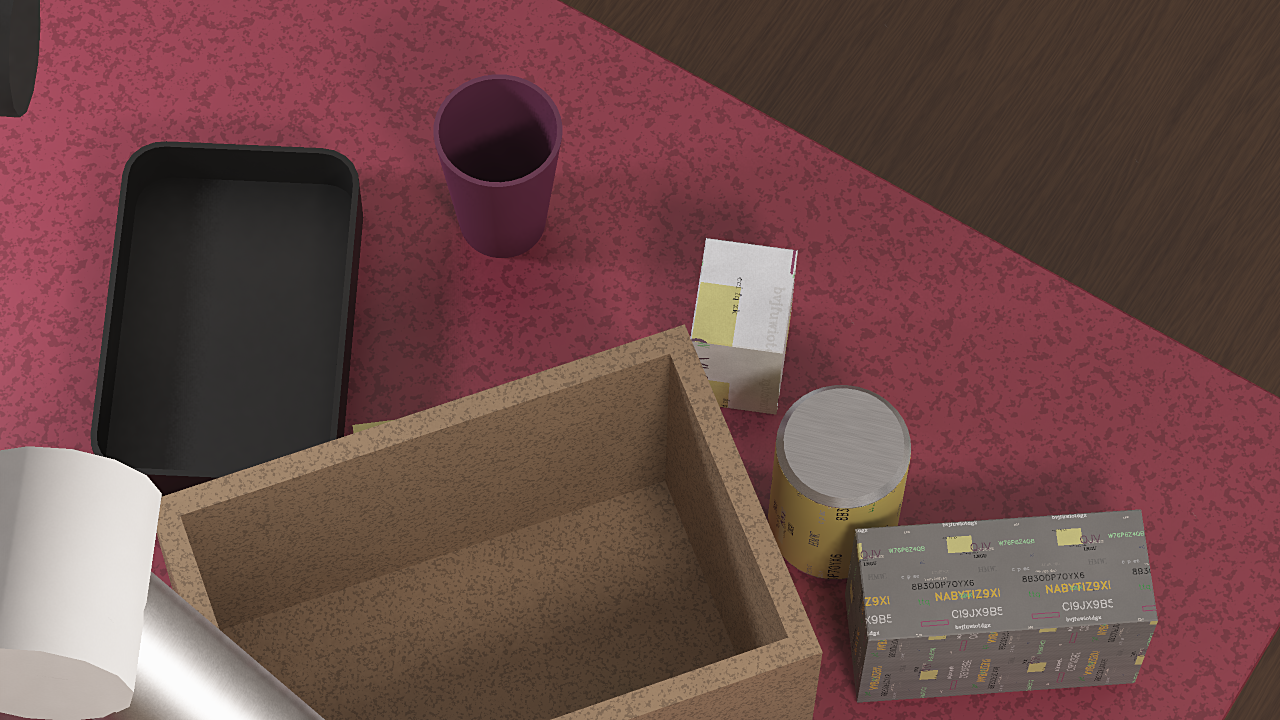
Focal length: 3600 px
In the real scene, the tray at (227, 309) and the surface at (110, 717) are separated by 0.9 meters, point to point.
In the depth comparison of the tray at (227, 309) and the surface at (110, 717), the closer one is the surface at (110, 717).
Seen from the camera, the can at (836, 476) lies at a depth of 2.0 meters.
The surface at (415, 586) is at a depth of 2.0 meters.
Relative to the camera, the box at (999, 605) sits at a depth of 1.9 meters.
